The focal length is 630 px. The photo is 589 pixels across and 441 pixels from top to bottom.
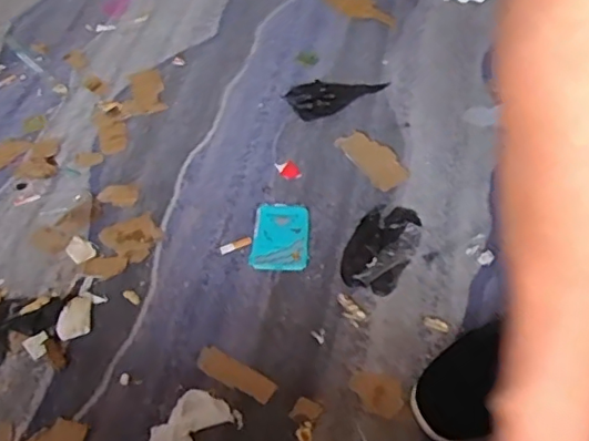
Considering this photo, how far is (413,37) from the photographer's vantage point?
1097mm

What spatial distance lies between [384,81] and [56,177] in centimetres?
53.7

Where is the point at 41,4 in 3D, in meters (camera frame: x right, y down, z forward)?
(-0.475, -0.405, 1.171)

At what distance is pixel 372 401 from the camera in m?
0.725

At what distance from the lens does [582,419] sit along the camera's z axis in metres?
0.289

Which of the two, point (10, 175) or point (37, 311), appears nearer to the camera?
point (37, 311)

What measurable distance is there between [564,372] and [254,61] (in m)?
0.885

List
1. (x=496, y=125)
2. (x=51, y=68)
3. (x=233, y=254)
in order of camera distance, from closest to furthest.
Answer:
(x=233, y=254), (x=496, y=125), (x=51, y=68)

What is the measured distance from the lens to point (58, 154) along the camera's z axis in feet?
3.109

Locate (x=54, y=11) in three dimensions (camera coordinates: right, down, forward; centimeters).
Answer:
(-44.3, -38.7, 115.4)

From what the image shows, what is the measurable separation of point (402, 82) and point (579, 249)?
0.816 meters

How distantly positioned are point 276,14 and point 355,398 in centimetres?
71.9

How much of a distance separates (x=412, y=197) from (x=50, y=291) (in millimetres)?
506

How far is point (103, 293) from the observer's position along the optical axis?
808mm

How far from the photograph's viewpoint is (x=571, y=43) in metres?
0.227

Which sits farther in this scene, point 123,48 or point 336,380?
point 123,48

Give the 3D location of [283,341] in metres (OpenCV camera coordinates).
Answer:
(-0.014, 0.150, 0.779)

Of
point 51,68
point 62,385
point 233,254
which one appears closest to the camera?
point 62,385

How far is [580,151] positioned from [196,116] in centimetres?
81.1

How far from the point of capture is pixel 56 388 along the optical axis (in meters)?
0.733

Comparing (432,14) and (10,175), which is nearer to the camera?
(10,175)

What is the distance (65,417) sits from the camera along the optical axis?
0.712 metres

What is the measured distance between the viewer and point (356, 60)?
1.064 metres
